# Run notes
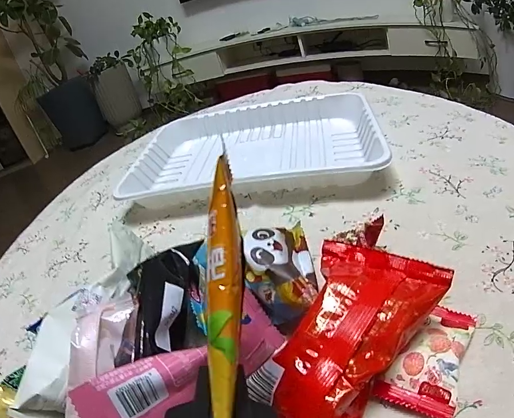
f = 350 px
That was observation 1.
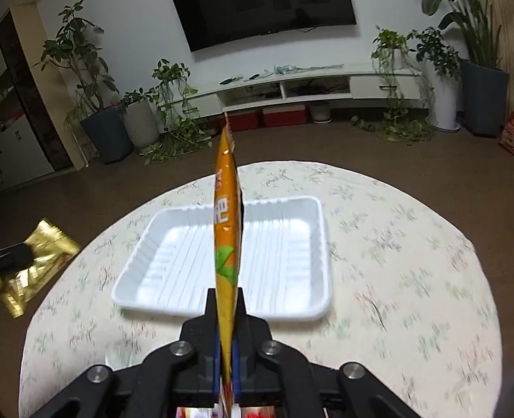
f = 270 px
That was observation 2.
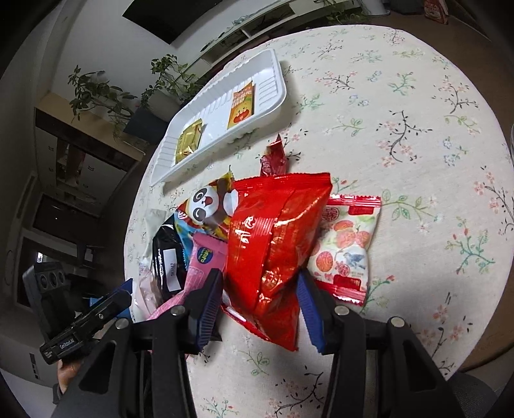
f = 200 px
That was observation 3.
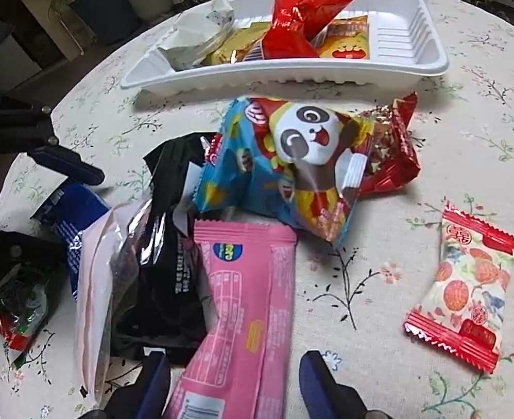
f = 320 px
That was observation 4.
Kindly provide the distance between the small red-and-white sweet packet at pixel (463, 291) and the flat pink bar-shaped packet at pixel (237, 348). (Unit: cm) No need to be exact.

Approx. 9 cm.

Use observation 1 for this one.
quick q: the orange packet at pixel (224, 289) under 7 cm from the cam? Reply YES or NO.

NO.

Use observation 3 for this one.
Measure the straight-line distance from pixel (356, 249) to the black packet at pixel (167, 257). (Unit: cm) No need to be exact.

Approx. 14 cm.

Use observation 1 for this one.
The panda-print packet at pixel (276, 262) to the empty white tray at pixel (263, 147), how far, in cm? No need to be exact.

Approx. 27 cm.

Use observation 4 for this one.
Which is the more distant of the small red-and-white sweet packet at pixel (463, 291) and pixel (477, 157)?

Pixel (477, 157).

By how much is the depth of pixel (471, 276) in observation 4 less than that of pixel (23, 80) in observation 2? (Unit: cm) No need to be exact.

174 cm.

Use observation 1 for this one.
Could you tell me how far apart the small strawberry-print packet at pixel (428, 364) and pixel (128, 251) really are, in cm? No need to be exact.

Approx. 20 cm.

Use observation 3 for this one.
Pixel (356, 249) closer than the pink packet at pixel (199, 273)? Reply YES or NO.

YES.

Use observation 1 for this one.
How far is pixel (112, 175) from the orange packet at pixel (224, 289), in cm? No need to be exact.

Approx. 46 cm.

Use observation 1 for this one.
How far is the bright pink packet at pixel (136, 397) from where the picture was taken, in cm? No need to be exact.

Approx. 11 cm.

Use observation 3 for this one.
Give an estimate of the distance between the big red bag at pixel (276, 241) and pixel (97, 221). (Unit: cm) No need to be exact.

Approx. 526 cm.

